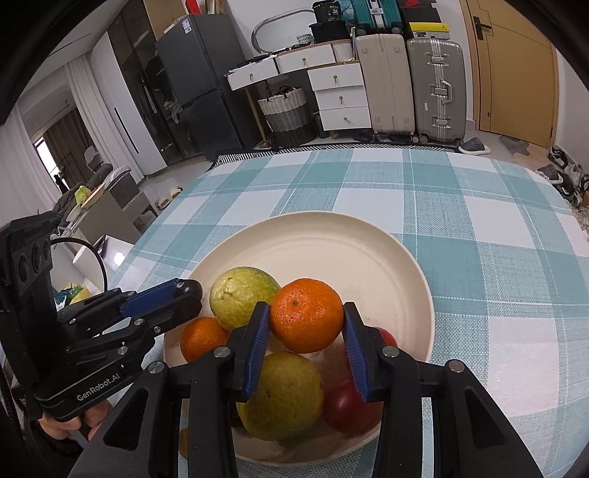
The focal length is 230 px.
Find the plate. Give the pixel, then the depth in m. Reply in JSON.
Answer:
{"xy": [386, 257], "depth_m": 0.159}

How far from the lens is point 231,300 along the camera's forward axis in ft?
0.417

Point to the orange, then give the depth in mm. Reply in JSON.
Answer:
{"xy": [202, 338], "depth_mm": 129}

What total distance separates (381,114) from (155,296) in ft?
5.090

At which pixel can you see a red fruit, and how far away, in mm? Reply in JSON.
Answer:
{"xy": [349, 404], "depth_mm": 88}

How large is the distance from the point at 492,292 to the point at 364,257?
112 mm

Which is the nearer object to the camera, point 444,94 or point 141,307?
point 141,307

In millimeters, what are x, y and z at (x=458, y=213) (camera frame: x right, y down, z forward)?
(158, -43, 190)

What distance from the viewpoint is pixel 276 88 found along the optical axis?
1.644 meters

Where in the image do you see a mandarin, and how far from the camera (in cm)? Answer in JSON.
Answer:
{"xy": [306, 321], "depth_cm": 10.2}

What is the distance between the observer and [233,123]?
1583mm

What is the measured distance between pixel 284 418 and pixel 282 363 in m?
0.027

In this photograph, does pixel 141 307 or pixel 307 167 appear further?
pixel 307 167

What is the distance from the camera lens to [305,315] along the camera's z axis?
0.337 ft

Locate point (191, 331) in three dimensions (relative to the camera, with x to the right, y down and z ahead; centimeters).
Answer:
(-7.7, 5.2, 13.4)

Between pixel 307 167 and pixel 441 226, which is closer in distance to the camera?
pixel 441 226

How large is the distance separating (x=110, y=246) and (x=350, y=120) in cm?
153.7

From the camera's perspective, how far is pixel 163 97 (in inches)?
61.00

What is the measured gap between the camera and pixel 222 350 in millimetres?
75

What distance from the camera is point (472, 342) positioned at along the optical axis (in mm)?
113

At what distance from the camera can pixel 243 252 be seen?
0.211 meters
